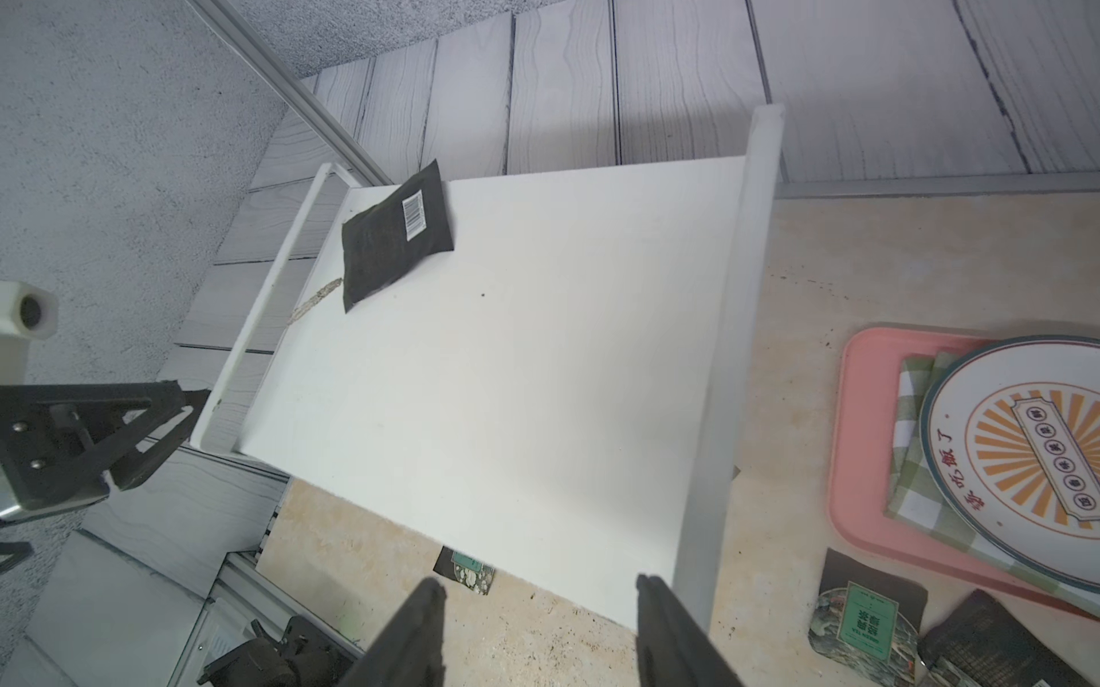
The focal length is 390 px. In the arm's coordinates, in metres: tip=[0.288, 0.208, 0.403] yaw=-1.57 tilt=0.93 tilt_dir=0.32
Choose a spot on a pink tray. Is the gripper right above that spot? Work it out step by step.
Pink tray: pixel (857, 464)
Spot straight below the gripper: (604, 570)
Error right in the image ≈ 0.182 m
Error up in the image ≈ 0.079 m
Image right, in the arm's axes = (cos(yaw), sin(yaw)) = (cos(-1.57), sin(-1.57)) = (0.001, -1.000)
Image up, in the arm's axes = (-sin(yaw), cos(yaw)) = (1.000, 0.001)
Move = error right · image right + error up · image up = 0.182 · (0.001, -1.000) + 0.079 · (1.000, 0.001) = (0.079, -0.182) m
Target = tip + move = (0.288, 0.208) + (0.079, -0.182) = (0.367, 0.026) m
Distance to move = √(0.079² + (-0.182)²) = 0.198 m
Lined up (within 0.02 m)? 0.198 ≥ 0.02, so no
